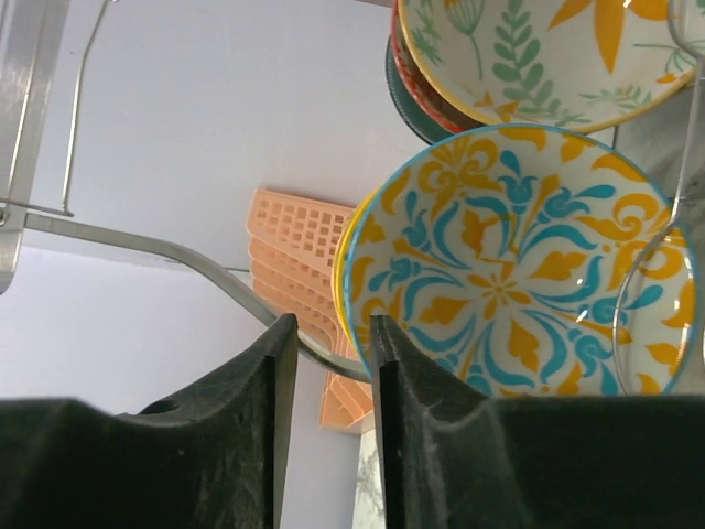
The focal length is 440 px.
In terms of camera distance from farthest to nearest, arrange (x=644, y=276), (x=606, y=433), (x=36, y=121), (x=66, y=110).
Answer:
(x=66, y=110) > (x=36, y=121) > (x=644, y=276) > (x=606, y=433)

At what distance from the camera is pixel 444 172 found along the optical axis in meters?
0.193

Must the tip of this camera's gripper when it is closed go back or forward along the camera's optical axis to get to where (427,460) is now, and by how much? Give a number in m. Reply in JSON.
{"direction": "back", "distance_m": 0.095}

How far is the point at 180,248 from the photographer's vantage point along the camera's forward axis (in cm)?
29.0

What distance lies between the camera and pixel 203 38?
483 millimetres

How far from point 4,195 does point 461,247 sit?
264 mm

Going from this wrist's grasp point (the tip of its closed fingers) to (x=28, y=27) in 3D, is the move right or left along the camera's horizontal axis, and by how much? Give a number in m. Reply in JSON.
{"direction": "left", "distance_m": 0.191}

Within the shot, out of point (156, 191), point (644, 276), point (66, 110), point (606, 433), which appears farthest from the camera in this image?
point (156, 191)

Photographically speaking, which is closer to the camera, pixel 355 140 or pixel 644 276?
pixel 644 276

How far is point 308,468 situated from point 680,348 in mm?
811

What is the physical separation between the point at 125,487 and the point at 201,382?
46 mm

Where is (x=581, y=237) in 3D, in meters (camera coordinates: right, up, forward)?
(0.102, 0.013, 0.194)

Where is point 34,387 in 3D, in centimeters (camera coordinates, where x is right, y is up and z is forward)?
(-63.2, -23.9, 84.7)

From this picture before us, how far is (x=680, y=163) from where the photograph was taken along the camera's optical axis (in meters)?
0.201

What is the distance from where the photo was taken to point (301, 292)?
807 millimetres

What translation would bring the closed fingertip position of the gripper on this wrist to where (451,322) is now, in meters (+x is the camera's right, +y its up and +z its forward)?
(0.052, -0.008, 0.052)

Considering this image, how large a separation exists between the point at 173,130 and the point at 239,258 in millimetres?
384

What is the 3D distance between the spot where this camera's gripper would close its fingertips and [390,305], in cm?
5.4

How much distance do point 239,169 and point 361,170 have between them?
194mm

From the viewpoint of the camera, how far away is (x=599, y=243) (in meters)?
0.192

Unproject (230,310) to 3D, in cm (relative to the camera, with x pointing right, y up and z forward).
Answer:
(-27.9, -9.8, 97.8)

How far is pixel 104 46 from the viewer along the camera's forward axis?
19.75 inches

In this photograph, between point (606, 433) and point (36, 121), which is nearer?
point (606, 433)

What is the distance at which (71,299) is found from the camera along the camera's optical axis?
0.934 meters

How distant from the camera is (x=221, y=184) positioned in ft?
2.366

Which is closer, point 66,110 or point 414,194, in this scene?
point 414,194

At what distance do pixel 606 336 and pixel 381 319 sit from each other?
0.390 feet
